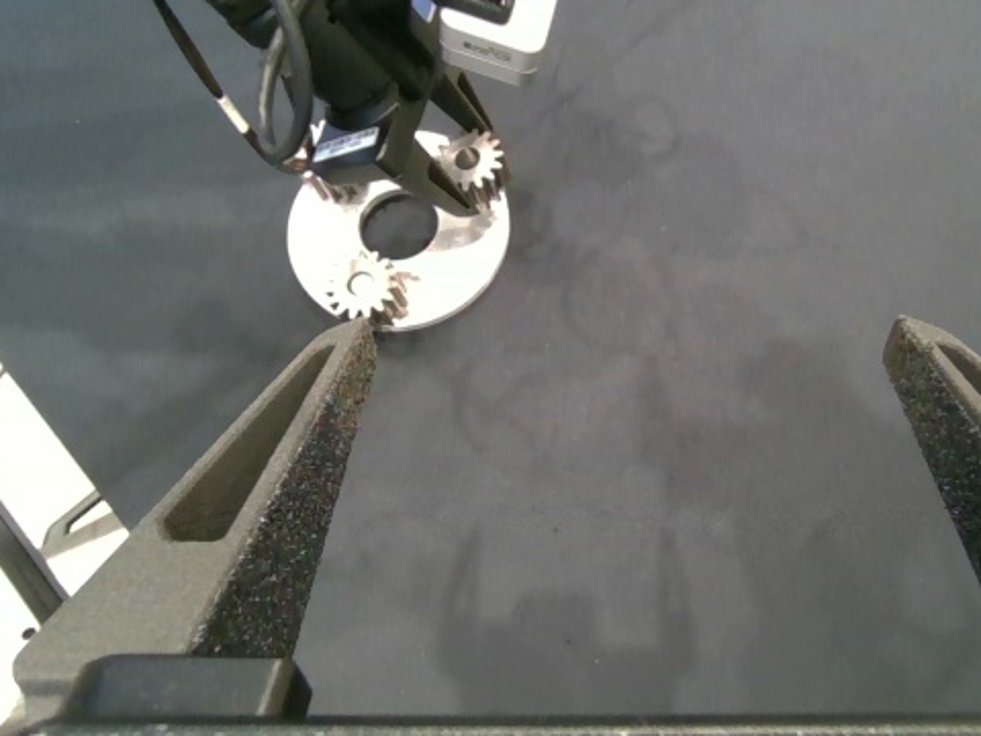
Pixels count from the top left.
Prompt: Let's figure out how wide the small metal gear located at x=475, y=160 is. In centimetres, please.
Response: Best guess: 3.2 centimetres.

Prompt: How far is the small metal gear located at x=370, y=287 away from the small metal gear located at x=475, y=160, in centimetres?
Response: About 9.7 centimetres.

